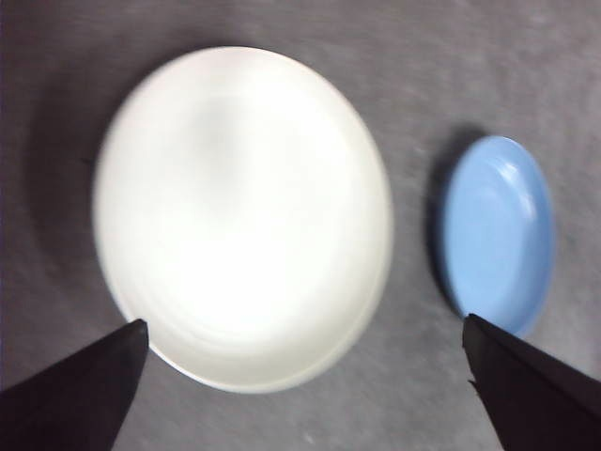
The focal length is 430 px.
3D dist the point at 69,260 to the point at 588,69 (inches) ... 28
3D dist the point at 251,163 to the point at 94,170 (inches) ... 4
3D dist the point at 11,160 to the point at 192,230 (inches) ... 4
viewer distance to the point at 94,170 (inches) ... 9
